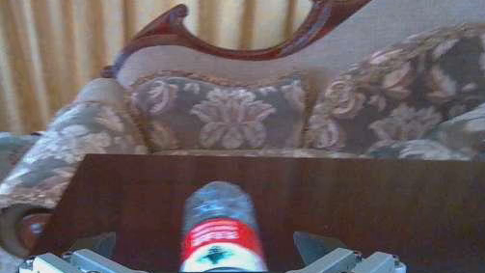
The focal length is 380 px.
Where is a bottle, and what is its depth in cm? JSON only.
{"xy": [220, 242], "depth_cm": 29.4}
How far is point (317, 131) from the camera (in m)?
1.464
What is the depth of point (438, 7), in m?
1.488
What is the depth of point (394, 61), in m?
1.398
